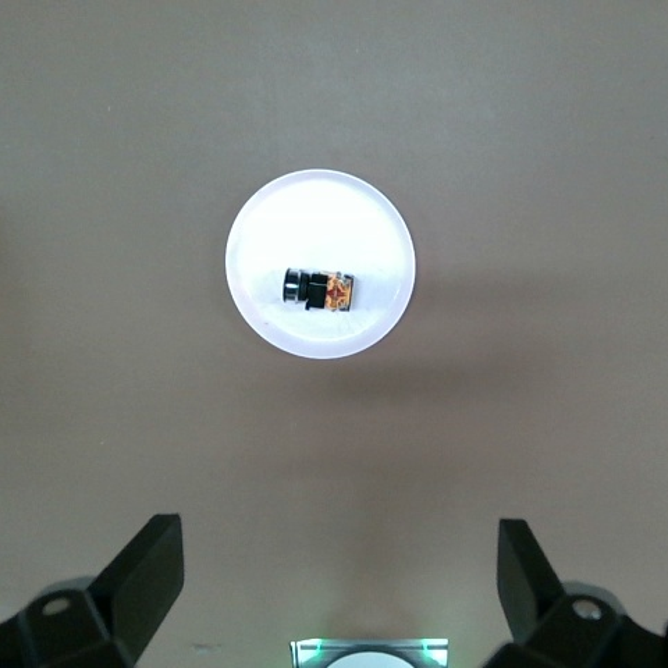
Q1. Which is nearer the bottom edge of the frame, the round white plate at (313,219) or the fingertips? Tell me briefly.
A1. The fingertips are nearer the bottom of the frame than the round white plate at (313,219).

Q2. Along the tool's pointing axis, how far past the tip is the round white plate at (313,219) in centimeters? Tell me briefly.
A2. Something like 38.5 centimeters.

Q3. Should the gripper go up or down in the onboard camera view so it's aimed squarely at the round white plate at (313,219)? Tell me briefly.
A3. Camera frame says up.

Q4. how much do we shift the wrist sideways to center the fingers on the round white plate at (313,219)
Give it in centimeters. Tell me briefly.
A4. Best guess: 5.1 centimeters left.

